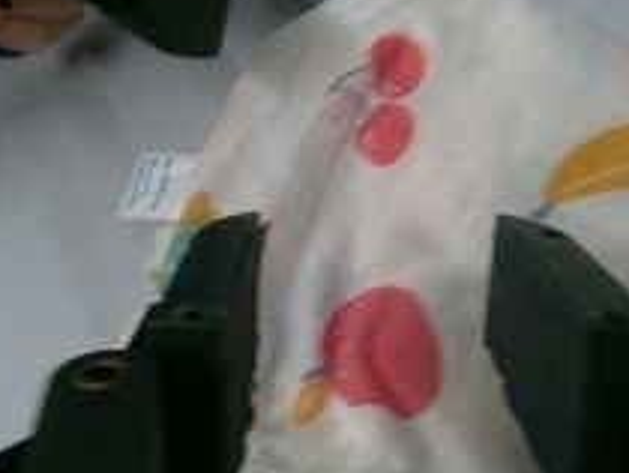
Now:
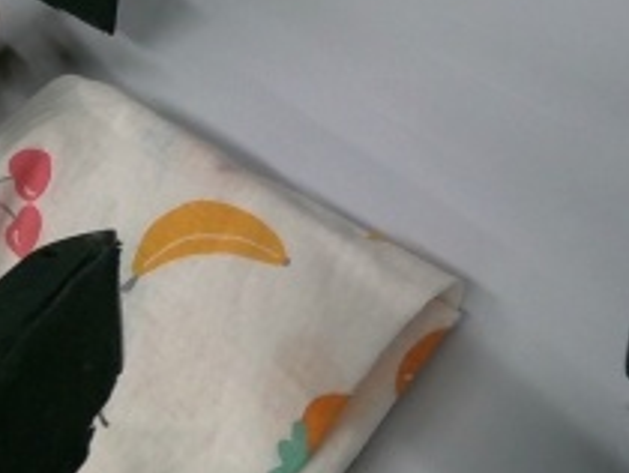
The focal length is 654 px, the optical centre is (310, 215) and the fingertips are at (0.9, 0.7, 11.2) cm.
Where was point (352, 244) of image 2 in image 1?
out of view
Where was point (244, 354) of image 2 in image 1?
out of view
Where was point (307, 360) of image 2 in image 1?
out of view
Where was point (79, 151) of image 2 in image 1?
[458, 43]
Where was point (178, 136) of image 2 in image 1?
[603, 36]
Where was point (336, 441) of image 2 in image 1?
out of view
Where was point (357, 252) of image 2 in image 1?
out of view
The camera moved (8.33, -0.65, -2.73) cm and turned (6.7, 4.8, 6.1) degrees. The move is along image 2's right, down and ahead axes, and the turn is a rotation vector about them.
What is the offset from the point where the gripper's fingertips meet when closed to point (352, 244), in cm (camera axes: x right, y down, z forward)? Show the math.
Match in image 1: out of view, so can't triangulate
Estimated depth ≈ 14.7 cm
Right of the camera = (x − centre x) × depth / focal length = (352 − 310) × 14.7 / 654 = 0.9 cm
Down from the camera = (y − centre y) × depth / focal length = (244 − 215) × 14.7 / 654 = 0.7 cm
From the fingertips = (right, down, depth) − fingertips = (0.9, 0.7, 14.7) − (0.9, 0.7, 11.2) = (0.0, 0.0, 3.5) cm
Would closing now pinch that exact spot? no
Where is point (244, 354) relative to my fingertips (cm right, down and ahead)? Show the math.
Match in image 1: out of view, so can't triangulate
Estimated depth ≈ 14.6 cm
Right of the camera = (x − centre x) × depth / focal length = (244 − 310) × 14.6 / 654 = -1.5 cm
Down from the camera = (y − centre y) × depth / focal length = (354 − 215) × 14.6 / 654 = 3.1 cm
From the fingertips = (right, down, depth) − fingertips = (-1.5, 3.1, 14.6) − (0.9, 0.7, 11.2) = (-2.4, 2.4, 3.4) cm
Would closing now pinch that exact spot? no
